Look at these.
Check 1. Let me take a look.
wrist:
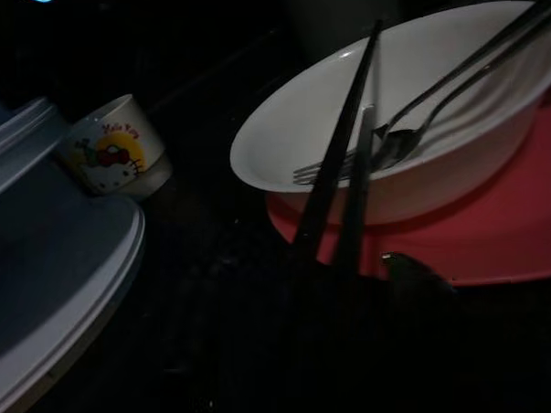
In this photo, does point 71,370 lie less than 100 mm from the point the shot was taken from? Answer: nope
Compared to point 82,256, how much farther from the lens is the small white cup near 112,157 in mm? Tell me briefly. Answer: About 44 mm.
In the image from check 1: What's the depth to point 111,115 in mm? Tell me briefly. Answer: About 317 mm from the camera.
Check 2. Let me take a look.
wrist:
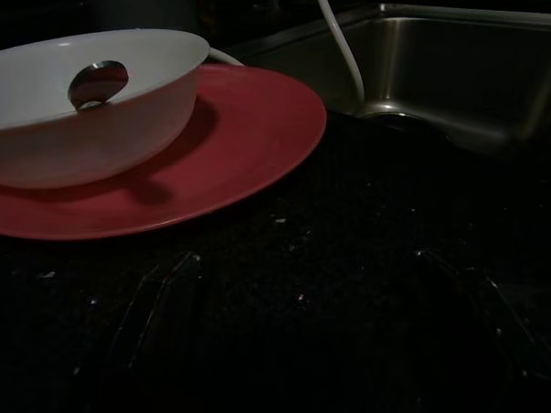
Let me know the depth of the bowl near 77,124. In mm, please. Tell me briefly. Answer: Estimated at 137 mm.
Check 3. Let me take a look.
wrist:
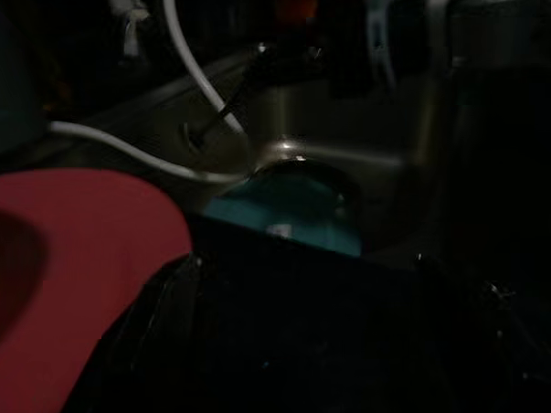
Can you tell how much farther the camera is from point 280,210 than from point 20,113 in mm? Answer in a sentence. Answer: Point 280,210 is farther by 175 mm.
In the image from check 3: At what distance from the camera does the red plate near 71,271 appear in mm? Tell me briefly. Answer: Roughly 172 mm.
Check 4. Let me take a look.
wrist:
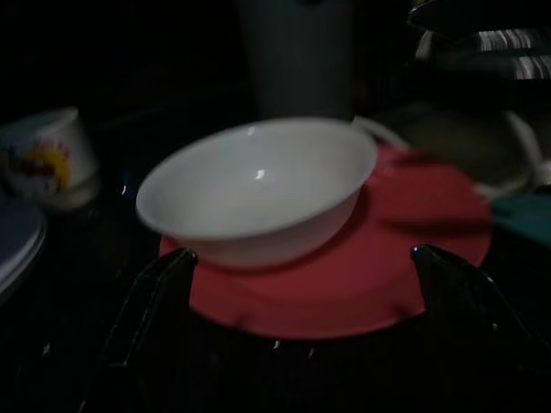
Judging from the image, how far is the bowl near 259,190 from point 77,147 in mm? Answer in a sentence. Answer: That's roughly 194 mm.
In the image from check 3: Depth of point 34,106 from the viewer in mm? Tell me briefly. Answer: Close to 323 mm.
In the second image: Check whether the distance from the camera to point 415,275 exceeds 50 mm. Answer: yep
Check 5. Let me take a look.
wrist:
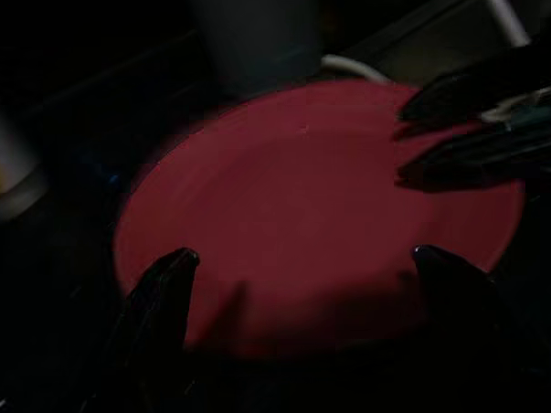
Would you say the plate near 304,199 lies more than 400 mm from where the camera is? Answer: nope
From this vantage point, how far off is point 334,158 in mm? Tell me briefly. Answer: Approximately 236 mm.
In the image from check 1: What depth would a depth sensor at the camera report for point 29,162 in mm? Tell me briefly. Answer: 205 mm or so.
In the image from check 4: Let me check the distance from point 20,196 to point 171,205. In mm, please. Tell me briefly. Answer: approx 194 mm
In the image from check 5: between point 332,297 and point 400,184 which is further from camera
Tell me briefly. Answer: point 400,184
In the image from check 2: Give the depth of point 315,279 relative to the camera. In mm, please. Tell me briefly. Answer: Roughly 119 mm.
